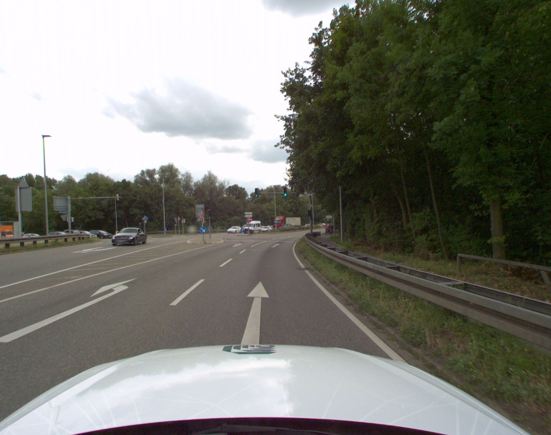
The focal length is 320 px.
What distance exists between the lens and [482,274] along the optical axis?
26.2 ft

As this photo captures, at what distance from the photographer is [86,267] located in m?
11.3

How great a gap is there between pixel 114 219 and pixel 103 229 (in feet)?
27.5

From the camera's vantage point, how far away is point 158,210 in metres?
72.1

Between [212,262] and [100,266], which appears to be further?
[212,262]

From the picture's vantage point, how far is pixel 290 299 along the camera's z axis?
6.69m

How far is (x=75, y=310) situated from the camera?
527cm

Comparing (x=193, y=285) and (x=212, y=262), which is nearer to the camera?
(x=193, y=285)

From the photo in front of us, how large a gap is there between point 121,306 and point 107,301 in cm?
58

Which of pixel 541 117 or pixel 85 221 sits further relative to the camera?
pixel 85 221

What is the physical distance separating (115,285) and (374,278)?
6.36 m

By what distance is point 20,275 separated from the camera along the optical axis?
898 cm

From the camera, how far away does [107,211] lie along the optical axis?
74.3m

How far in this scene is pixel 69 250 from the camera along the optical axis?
20.9m

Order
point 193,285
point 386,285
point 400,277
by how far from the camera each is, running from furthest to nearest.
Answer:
1. point 193,285
2. point 386,285
3. point 400,277

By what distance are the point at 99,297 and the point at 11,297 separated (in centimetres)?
183

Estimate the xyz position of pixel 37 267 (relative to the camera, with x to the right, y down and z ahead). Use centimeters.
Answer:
(-890, 183, 1105)

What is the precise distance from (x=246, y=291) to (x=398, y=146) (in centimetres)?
1039

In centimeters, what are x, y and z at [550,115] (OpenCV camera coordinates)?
(692, -255, 892)

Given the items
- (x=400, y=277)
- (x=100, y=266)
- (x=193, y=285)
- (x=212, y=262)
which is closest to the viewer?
(x=400, y=277)

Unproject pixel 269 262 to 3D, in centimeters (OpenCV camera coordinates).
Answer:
(-30, 192, 1375)

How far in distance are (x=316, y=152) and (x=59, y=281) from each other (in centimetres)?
1077

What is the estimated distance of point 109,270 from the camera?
10.4 metres
